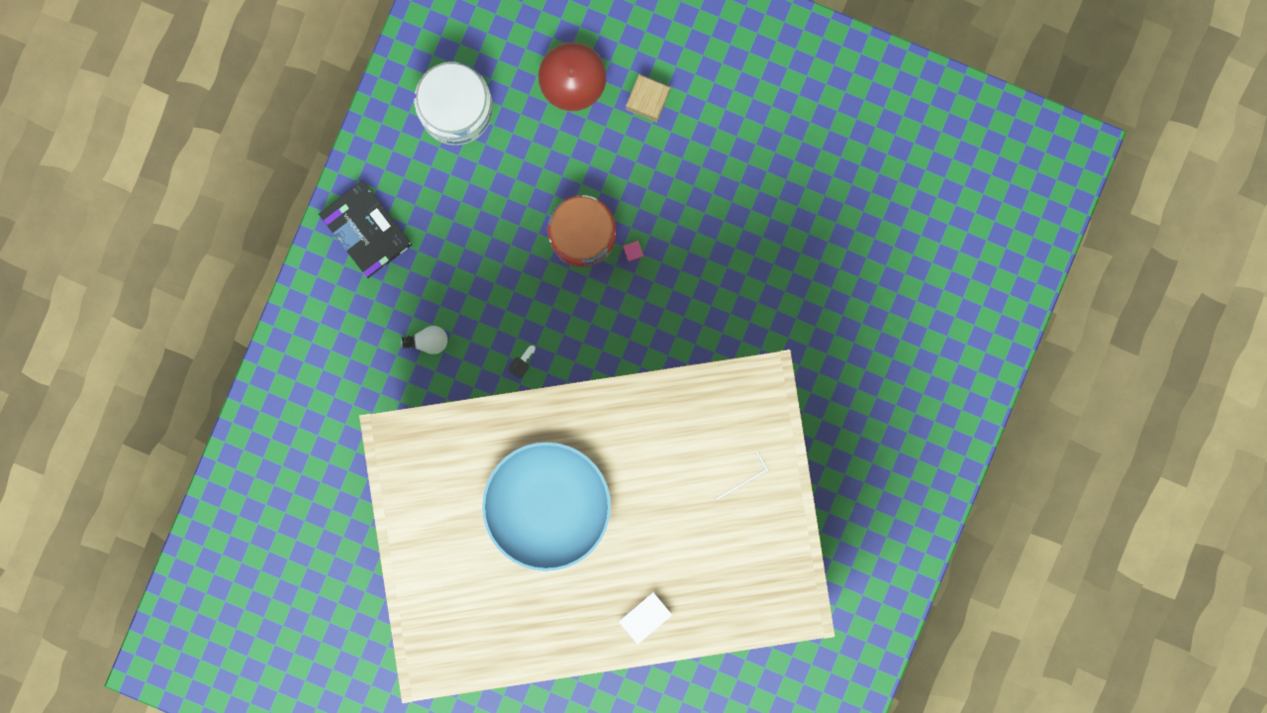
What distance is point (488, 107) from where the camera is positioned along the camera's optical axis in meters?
3.819

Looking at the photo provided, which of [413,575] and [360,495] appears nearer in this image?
[413,575]

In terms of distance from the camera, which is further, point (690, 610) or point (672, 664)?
point (672, 664)

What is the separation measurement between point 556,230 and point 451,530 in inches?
23.20

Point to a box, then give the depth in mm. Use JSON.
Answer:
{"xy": [365, 229], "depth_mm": 3871}

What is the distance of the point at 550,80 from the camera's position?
12.600 ft

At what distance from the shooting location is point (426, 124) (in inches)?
150.26

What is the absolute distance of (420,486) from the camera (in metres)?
3.318

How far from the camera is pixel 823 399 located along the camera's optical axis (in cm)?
388.9

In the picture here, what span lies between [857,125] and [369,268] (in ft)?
1.952

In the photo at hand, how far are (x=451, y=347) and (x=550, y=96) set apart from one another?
0.315 meters

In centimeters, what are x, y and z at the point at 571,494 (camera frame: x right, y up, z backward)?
(-6.2, -13.7, -331.4)

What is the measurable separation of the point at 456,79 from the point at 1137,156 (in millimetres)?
1298

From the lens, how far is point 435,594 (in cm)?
331.3

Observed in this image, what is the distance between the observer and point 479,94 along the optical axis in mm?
3800

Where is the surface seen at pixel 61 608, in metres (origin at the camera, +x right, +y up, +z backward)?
(-0.804, -0.354, -4.687)

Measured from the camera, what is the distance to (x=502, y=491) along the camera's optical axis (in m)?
3.304

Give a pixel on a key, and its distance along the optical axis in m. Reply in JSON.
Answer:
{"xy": [521, 363], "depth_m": 3.888}

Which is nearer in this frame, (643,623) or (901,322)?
(643,623)
